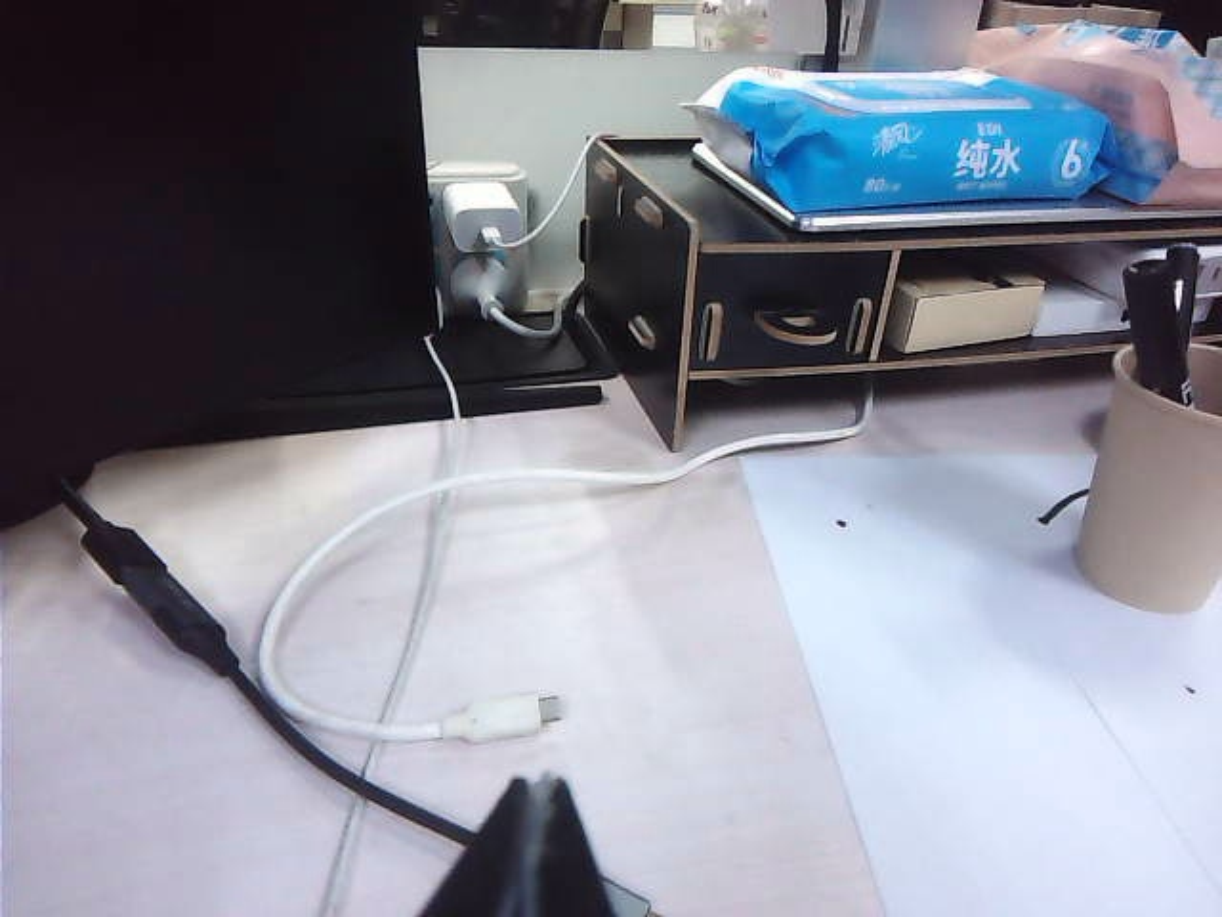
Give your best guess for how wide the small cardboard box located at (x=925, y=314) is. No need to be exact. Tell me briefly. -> roughly 0.04 m
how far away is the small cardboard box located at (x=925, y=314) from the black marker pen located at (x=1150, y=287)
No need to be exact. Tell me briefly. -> About 0.15 m, straight-line.
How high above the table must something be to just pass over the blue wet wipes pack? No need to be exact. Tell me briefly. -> Its top is 0.17 m up.
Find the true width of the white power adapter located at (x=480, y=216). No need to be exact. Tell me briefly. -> 0.05 m, roughly.
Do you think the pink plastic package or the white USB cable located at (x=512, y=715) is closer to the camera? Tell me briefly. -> Closer: the white USB cable
